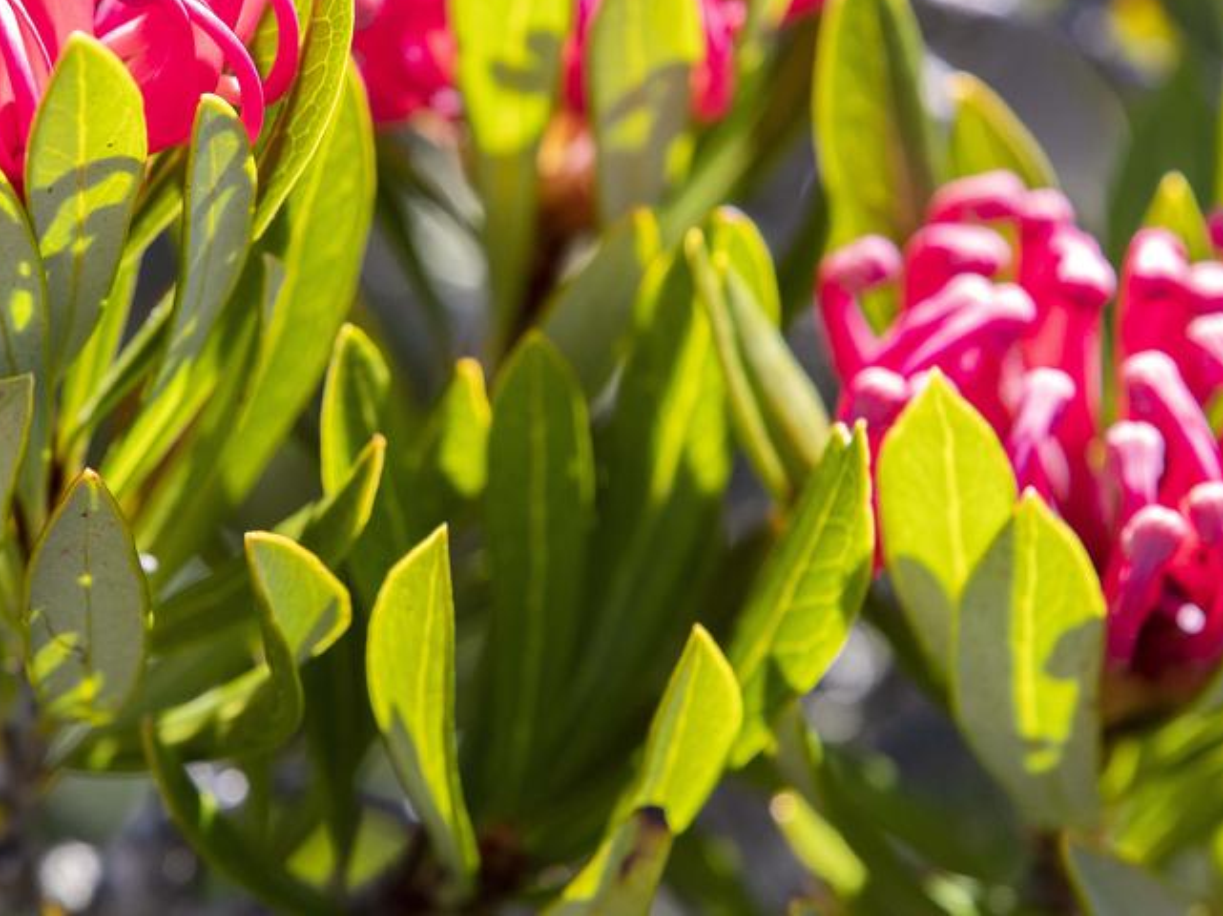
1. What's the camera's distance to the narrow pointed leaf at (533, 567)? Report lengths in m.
0.364 metres.
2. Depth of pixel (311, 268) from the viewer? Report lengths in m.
0.356 metres.
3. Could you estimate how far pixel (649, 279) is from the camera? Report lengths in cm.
36.8 centimetres.
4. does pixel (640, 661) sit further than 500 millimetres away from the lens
No.
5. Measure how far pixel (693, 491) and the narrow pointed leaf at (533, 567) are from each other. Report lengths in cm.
1.8 centimetres.
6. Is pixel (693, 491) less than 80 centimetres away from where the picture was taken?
Yes.
